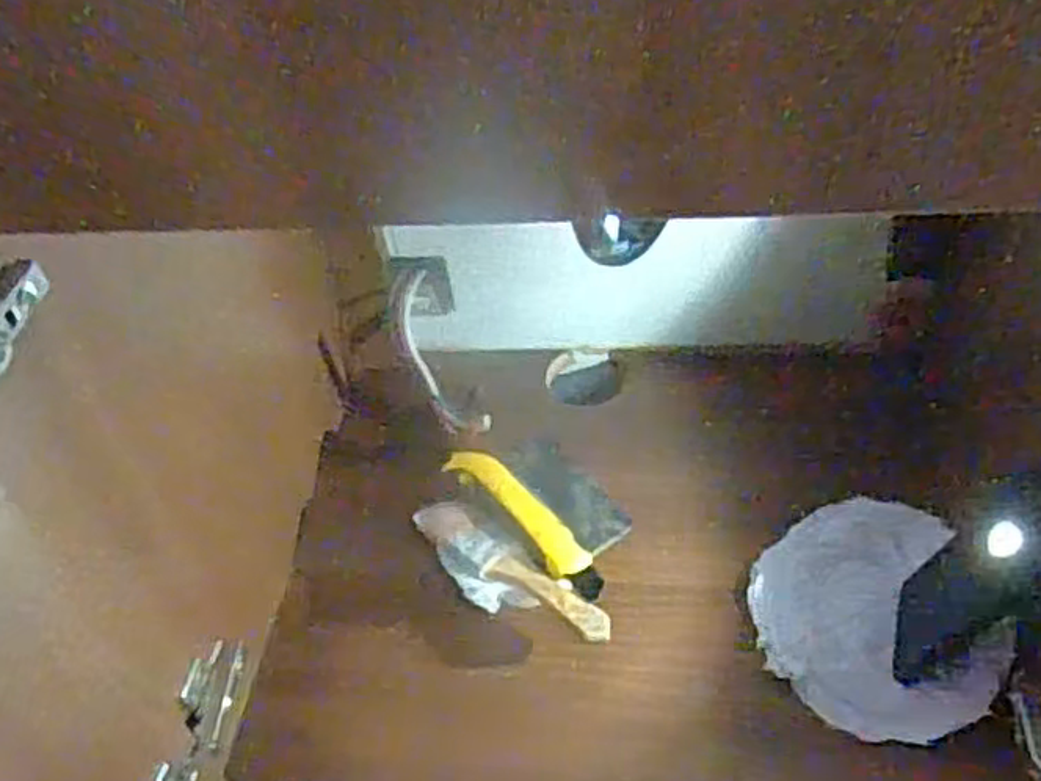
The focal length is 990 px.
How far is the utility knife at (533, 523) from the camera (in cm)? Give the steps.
Edges: (456, 451), (600, 592)
Physical span across the view ≈ 14.7 cm
Span in pixels = √((600 - 456)² + (592 - 451)²) = 202 px
Distance = focal length · physical span / span in pixels = 990 · 14.7 / 202 = 72.0 cm
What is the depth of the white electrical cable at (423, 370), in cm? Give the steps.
Edges: (402, 274), (474, 434)
Physical span across the view ≈ 15.4 cm
Span in pixels = √((474 - 402)² + (434 - 274)²) = 175 px
Distance = focal length · physical span / span in pixels = 990 · 15.4 / 175 = 87.1 cm
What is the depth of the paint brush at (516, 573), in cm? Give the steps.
Edges: (423, 506), (606, 642)
Physical span across the view ≈ 16.1 cm
Span in pixels = √((606 - 423)² + (642 - 506)²) = 228 px
Distance = focal length · physical span / span in pixels = 990 · 16.1 / 228 = 69.9 cm
